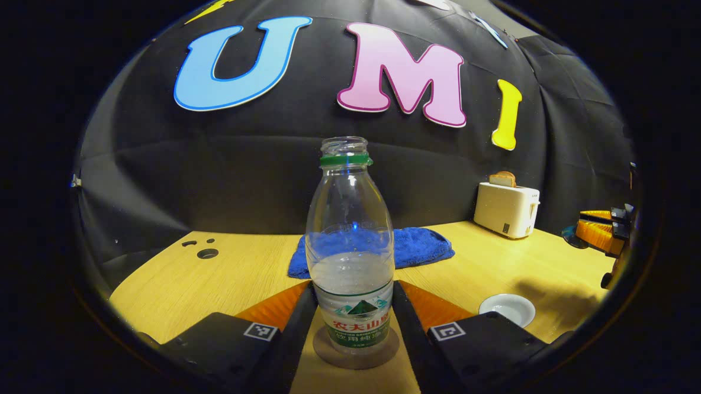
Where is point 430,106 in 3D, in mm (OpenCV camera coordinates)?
(183, -235, 362)

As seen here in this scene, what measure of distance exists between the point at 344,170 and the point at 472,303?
285 millimetres

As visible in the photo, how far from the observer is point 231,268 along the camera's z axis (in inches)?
10.99

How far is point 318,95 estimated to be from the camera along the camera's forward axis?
12.15 inches

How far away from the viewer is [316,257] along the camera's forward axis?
0.346ft

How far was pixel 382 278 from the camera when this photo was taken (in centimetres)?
10.2

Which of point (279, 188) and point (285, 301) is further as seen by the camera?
point (279, 188)

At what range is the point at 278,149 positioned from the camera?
335 mm

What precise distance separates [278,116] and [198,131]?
18.3 centimetres

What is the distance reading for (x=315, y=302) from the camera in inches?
4.58

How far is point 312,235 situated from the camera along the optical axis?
0.354 feet

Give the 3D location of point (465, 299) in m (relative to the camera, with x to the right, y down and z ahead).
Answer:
(0.173, 0.176, 0.208)

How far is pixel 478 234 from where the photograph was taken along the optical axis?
44.7cm

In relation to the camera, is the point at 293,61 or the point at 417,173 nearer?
the point at 293,61

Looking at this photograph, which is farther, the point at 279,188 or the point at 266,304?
the point at 279,188

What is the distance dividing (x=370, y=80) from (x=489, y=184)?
0.48 m

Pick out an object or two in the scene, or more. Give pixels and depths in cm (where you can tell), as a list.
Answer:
- clear plastic water bottle (350, 259)
- shallow white dish (508, 308)
- wood-grain table (206, 282): 22.1 cm
- nubby blue towel (417, 246): 35.8 cm

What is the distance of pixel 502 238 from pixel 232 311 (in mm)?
643
